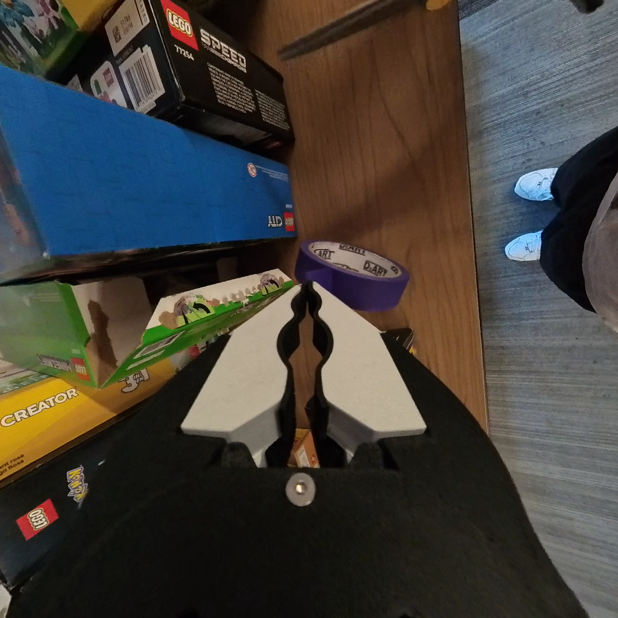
Query: distance from camera to the wooden table at (x=384, y=150)?
Result: approximately 23.4cm
Query: Which has the larger depth value, the surface at (x=385, y=100) or the purple tape roll at (x=354, y=277)?
Result: the surface at (x=385, y=100)
Query: Give me the depth of the surface at (x=251, y=87).
Result: approximately 21.1cm
Query: Which lies at a shorter distance from the camera: the surface at (x=369, y=62) or the surface at (x=160, y=187)?
Result: the surface at (x=160, y=187)
Query: Tell me the distance from the camera to the surface at (x=219, y=399).
Result: approximately 7.2cm
Query: Say which is more distant from the camera: the surface at (x=350, y=369) or the surface at (x=327, y=96).
Result: the surface at (x=327, y=96)
